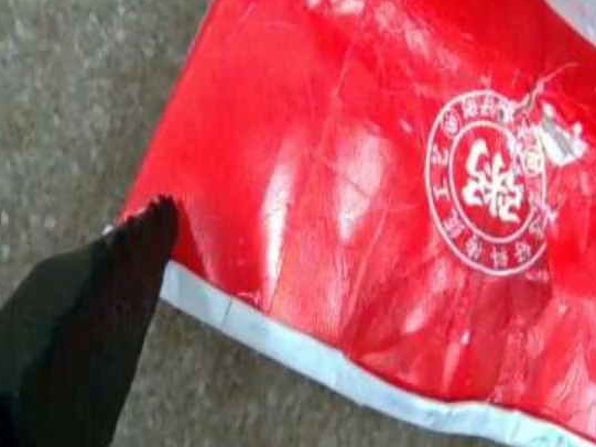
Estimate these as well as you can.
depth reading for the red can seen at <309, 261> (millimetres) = Not in the image.
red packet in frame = Yes.
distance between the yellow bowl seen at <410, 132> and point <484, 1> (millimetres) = Yellow bowl not found.
